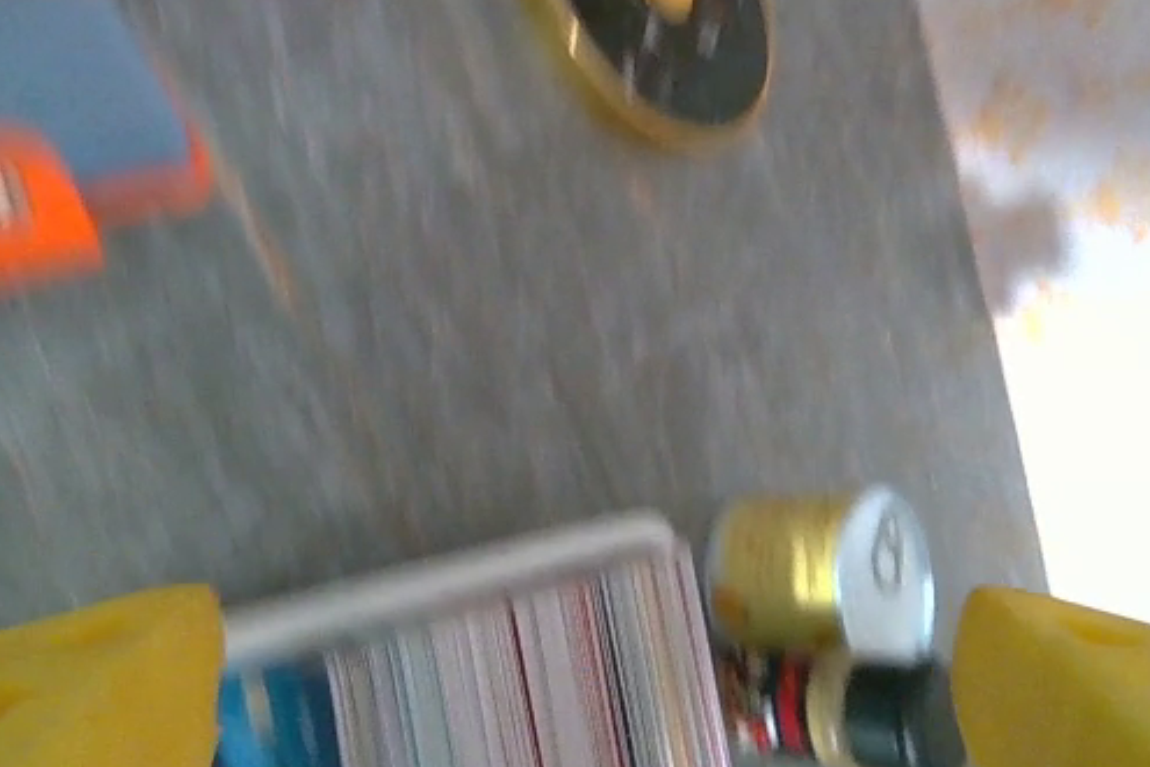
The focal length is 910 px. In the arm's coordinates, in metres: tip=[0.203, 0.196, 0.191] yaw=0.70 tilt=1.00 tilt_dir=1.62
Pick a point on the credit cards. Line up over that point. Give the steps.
Credit cards: pixel (512, 714)
Going straight down, the gripper lands at: (82, 583)
Gap right in the picture ≈ 0.090 m
Gap up in the picture ≈ -0.033 m
Picture right, in the arm's axes = (cos(yaw), sin(yaw)) = (cos(0.70), sin(0.70)) = (0.765, 0.644)
Picture up, in the arm's axes = (-sin(yaw), cos(yaw)) = (-0.644, 0.765)
Move = gap right * picture right + gap up * picture up = 0.090 * (0.765, 0.644) + (-0.033) * (-0.644, 0.765) = (0.090, 0.033) m
Goal = tip + move = (0.203, 0.196) + (0.090, 0.033) = (0.293, 0.229) m
Distance to move = sqrt(0.090^2 + 0.033^2) = 0.096 m
Lined up already (within 0.02 m)? 0.096 >= 0.02, so no
